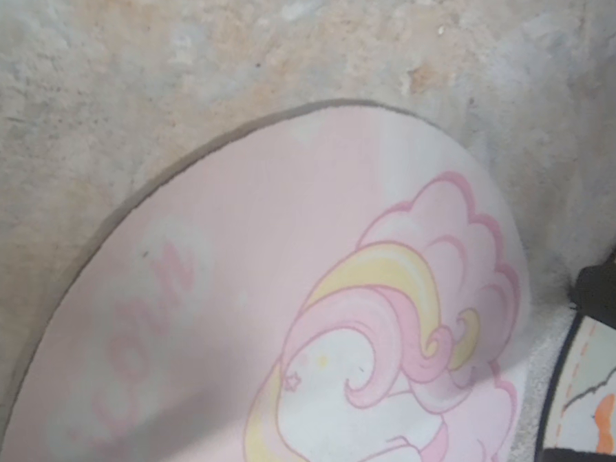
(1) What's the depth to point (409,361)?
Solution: Maybe 15.1 cm.
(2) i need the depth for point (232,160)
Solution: Its depth is about 9.8 cm.
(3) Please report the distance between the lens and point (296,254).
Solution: Roughly 11.4 cm from the viewpoint.
